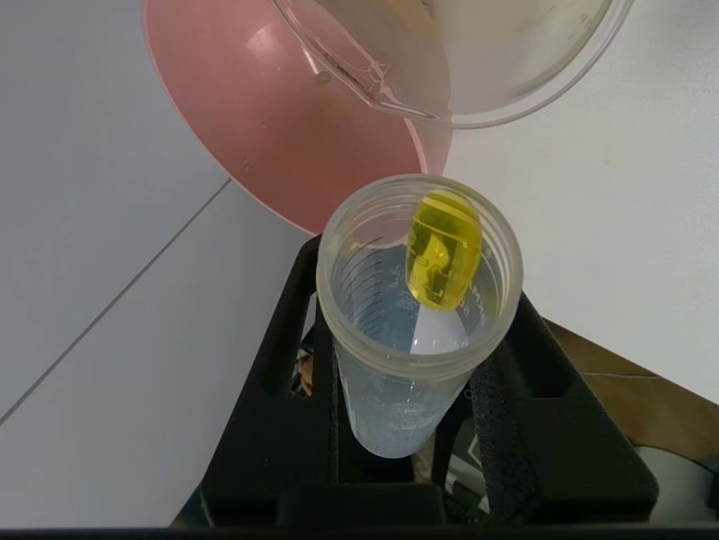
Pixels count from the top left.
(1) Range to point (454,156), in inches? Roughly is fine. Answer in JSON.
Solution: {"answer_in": 11}
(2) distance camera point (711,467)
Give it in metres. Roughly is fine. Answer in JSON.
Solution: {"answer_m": 1.64}
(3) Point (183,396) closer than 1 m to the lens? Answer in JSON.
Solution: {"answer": true}
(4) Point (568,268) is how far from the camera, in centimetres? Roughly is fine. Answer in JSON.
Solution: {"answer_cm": 30}
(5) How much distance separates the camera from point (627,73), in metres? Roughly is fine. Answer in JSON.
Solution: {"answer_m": 0.19}
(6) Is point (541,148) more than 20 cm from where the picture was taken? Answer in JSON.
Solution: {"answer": true}
